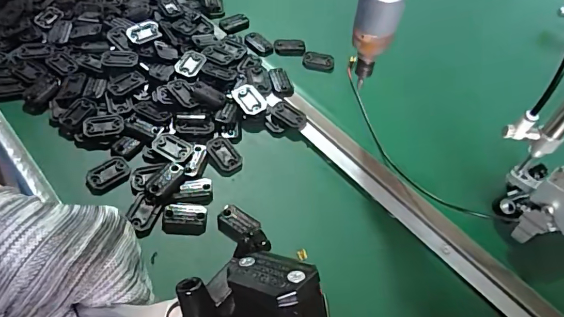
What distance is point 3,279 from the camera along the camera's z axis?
0.216 metres

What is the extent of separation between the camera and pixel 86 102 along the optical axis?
452 mm

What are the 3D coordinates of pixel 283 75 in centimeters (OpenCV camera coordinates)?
(0.1, -10.4, 51.5)

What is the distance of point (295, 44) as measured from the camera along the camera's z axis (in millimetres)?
560

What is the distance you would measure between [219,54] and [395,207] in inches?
10.92

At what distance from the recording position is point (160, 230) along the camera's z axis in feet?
1.267

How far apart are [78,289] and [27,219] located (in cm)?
5.3

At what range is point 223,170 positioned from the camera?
0.435m

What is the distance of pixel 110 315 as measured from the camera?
0.232m

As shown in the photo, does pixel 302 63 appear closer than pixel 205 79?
No

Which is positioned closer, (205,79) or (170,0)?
(205,79)

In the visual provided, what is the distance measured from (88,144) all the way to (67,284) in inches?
9.58

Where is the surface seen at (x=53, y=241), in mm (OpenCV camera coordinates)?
(-129, 47, 227)

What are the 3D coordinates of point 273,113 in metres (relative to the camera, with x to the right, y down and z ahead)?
(-0.010, -0.052, 0.483)

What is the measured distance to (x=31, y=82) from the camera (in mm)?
461

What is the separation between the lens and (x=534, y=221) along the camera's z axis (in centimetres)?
32.1

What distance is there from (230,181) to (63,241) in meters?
0.219

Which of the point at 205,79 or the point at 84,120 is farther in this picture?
the point at 205,79

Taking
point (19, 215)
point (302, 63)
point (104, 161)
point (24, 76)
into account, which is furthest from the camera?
point (302, 63)

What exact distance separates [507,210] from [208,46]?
37.8 cm

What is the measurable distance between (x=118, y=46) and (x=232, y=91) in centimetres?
15.3

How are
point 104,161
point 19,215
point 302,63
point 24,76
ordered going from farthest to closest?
1. point 302,63
2. point 24,76
3. point 104,161
4. point 19,215

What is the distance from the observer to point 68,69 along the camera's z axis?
0.477 meters
